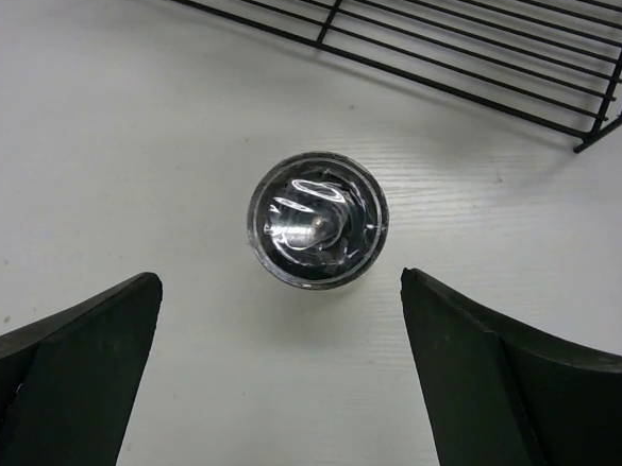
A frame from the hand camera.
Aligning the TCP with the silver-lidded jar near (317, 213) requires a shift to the right.
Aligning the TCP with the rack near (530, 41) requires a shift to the right.
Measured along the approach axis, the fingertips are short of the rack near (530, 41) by 23.7 centimetres.
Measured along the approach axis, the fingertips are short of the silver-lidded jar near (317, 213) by 4.1 centimetres.
